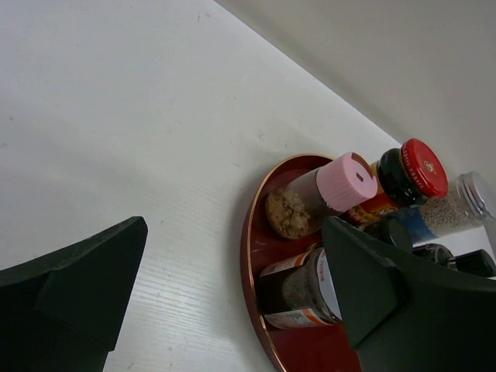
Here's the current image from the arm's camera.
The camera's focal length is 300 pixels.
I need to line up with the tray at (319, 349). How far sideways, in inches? right: 3.3 in
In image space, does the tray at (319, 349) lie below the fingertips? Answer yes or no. yes
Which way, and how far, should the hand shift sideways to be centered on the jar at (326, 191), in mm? right: 81 mm
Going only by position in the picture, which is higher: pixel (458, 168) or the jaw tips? pixel (458, 168)
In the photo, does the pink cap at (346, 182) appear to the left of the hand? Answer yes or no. no
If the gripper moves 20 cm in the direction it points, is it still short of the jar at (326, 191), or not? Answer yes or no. no
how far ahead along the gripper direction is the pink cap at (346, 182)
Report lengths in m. 0.086 m
